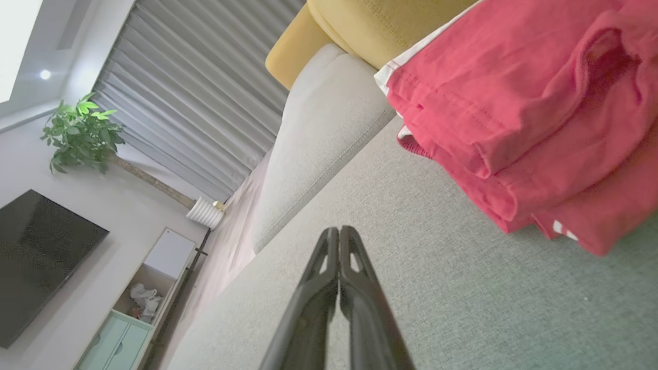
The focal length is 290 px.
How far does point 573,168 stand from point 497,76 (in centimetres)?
6.1

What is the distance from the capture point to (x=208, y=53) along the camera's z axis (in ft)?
11.702

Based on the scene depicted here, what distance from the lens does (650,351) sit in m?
0.103

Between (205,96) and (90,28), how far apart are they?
4.463ft

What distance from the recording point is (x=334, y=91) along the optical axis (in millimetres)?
958

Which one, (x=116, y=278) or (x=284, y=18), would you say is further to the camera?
(x=284, y=18)

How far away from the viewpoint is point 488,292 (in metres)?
0.164

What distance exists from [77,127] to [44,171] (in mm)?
523

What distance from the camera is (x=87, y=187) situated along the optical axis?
301.3 cm

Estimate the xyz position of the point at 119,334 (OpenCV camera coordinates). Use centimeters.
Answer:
(-146.3, 104.0, 192.0)

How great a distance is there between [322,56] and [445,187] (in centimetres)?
212.2

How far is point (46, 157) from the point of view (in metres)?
2.942

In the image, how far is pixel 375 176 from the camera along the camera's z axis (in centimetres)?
34.6

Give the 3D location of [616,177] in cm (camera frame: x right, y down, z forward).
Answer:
(12.8, -0.4, 12.2)

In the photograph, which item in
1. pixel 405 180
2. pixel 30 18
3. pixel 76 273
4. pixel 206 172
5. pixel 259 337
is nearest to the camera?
pixel 405 180

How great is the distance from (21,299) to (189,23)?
10.068 ft

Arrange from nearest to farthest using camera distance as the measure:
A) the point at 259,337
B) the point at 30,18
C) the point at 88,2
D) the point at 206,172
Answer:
the point at 259,337 → the point at 30,18 → the point at 88,2 → the point at 206,172

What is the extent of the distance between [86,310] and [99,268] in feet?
1.359

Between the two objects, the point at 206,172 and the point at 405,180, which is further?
the point at 206,172

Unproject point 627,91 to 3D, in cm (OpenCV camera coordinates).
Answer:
(13.1, -4.1, 12.2)

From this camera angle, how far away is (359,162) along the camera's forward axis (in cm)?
43.1

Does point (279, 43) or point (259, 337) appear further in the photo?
point (279, 43)

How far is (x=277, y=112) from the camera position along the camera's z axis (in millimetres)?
3889
